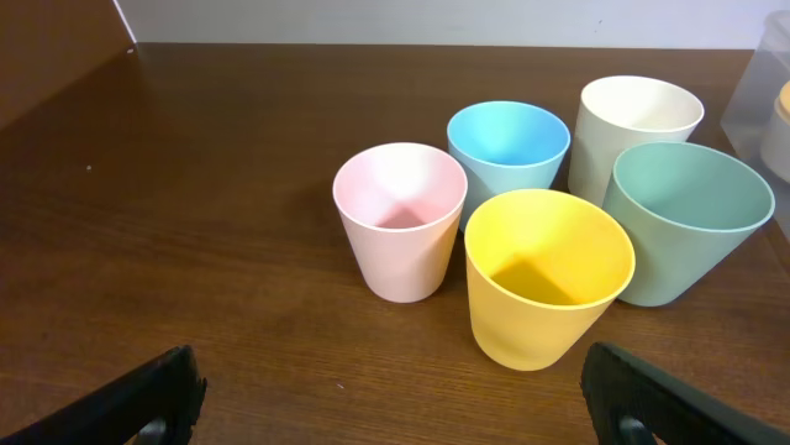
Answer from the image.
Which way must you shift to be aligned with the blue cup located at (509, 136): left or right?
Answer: right
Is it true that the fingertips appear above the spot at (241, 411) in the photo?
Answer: yes
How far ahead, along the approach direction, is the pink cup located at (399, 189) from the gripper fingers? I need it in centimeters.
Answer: ~18.1 cm
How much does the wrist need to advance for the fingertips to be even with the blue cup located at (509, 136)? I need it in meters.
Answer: ~0.221 m
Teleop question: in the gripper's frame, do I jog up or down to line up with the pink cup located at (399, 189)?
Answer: down
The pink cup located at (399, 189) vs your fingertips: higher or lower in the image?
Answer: higher
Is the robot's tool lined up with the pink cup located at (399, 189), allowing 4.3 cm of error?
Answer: yes
